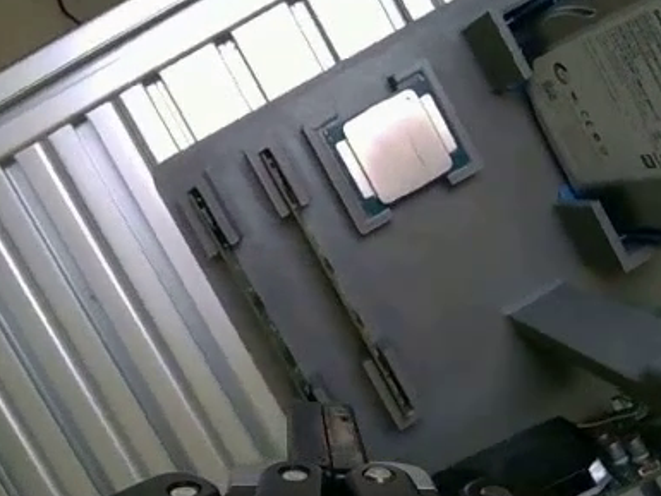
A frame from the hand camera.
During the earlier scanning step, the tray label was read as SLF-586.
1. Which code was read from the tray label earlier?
The tray label was read as SLF-586.
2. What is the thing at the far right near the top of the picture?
It looks like a hard drive with a printed label, sitting in a holder.
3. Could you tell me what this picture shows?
A gripper reaches over computer parts held in grey fixtures, beside a ribbed metallic frame.
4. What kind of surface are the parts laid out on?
A flat grey board
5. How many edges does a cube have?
Twelve edges
6. how far away is the grey holder plate @ column 436, row 290 from the camera in this shot
Reply in plain English.
The grey holder plate @ column 436, row 290 sits about 331mm away.
7. Between the silver processor chip @ column 399, row 145 and the grey holder plate @ column 436, row 290, what's the distance? Reply in plain English.
Estimated: 73mm.
8. Which one is more distant from the lens: pixel column 620, row 455 or pixel column 129, row 383? Reply in plain English.
Pixel column 129, row 383 is farther.
9. From this vantage point, how far off is the silver processor chip @ column 399, row 145? Reply in plain English.
It's roughly 309mm from the lens.
